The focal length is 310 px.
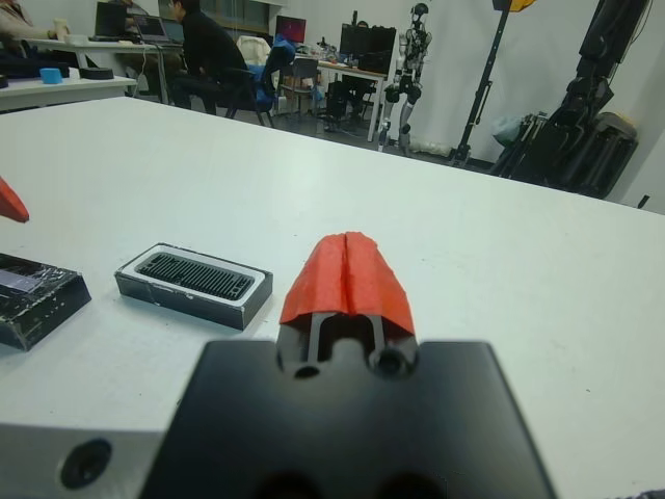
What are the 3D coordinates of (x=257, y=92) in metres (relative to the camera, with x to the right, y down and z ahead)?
(-0.687, -1.425, 2.486)

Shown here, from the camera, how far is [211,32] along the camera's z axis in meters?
2.126

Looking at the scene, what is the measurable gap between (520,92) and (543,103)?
23.4 cm

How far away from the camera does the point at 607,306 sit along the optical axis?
0.312 m

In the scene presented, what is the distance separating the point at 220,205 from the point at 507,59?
10.913ft

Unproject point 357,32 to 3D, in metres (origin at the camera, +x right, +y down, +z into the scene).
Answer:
(0.160, -2.479, 3.232)

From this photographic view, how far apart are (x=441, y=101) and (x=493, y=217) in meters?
3.134

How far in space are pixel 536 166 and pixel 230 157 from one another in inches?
82.19

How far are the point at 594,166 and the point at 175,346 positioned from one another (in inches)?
118.56

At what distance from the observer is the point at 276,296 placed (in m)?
0.262

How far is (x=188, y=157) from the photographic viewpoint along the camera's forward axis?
50.8 centimetres

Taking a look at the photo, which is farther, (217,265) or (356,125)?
(356,125)

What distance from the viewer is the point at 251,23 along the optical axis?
3530 millimetres

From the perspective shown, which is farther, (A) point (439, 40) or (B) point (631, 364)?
(A) point (439, 40)

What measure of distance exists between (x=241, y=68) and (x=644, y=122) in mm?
3084

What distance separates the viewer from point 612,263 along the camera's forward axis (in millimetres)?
388

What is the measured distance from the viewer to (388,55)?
3246 millimetres

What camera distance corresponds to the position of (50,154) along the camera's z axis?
0.446 meters

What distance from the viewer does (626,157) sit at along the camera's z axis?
2.319m

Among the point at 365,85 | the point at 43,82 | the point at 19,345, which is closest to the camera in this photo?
the point at 19,345

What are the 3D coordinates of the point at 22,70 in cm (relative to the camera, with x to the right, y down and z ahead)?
(-99.6, -61.9, 91.0)

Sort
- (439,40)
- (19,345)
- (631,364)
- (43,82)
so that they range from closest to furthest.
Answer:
(19,345)
(631,364)
(43,82)
(439,40)

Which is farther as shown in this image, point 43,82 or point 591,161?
point 591,161
